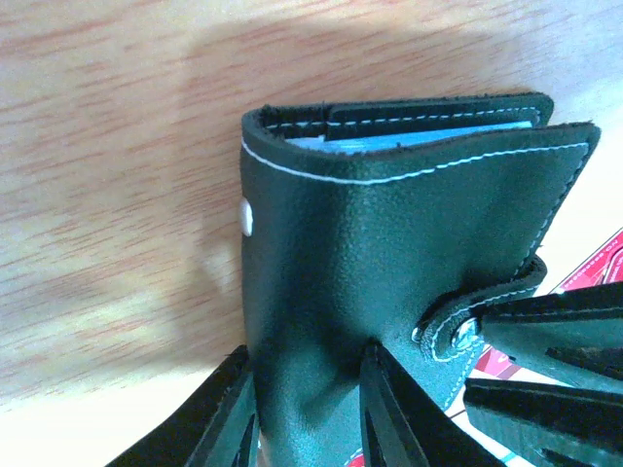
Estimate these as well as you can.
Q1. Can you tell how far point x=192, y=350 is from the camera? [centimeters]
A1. roughly 8.9 centimeters

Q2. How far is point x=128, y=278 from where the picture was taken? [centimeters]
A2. roughly 7.0 centimeters

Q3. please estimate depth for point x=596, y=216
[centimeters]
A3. roughly 13.5 centimeters

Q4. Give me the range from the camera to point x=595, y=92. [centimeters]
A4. roughly 9.5 centimeters

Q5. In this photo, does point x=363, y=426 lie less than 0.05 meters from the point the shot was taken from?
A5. no

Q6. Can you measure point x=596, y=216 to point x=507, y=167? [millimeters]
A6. roughly 93 millimeters

